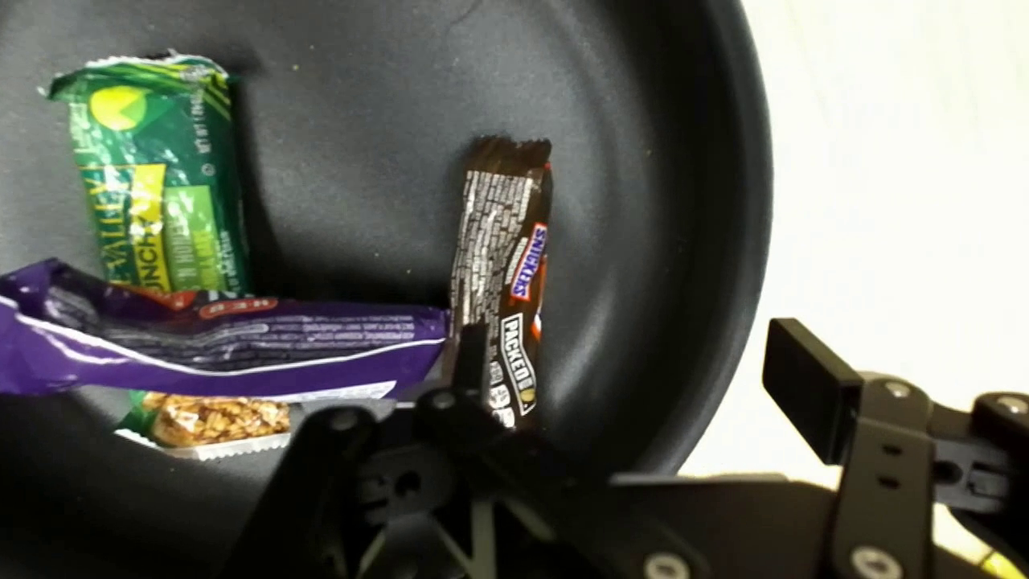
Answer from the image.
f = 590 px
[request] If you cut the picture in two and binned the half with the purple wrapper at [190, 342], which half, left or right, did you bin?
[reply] left
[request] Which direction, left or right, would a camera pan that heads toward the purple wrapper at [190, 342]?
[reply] left
